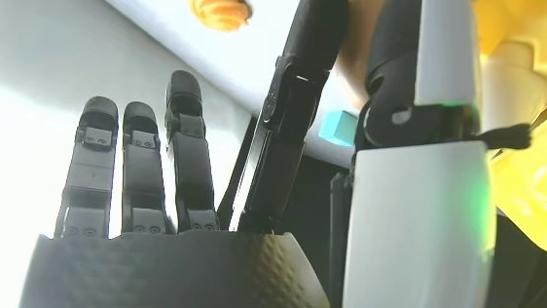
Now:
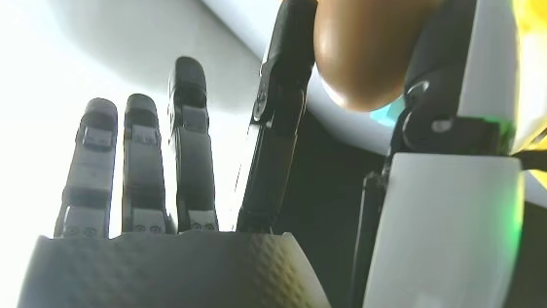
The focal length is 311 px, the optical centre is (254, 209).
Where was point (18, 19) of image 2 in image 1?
out of view
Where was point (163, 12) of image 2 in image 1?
[80, 27]
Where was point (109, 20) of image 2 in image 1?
[13, 39]
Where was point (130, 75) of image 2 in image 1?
[48, 98]
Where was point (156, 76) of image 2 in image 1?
[80, 98]
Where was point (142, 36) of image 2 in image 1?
[57, 55]
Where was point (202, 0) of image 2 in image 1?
[127, 14]
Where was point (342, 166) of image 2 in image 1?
[303, 179]
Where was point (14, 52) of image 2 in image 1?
out of view
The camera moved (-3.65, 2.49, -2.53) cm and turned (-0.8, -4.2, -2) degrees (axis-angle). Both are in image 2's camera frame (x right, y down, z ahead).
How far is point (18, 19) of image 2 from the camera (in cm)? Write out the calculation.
In image 1: out of view, so can't triangulate
Depth ≈ 22.9 cm
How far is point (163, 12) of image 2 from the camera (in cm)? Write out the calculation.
In image 1: (80, 27)
Lens distortion: too large to triangulate
Depth ≈ 28.9 cm
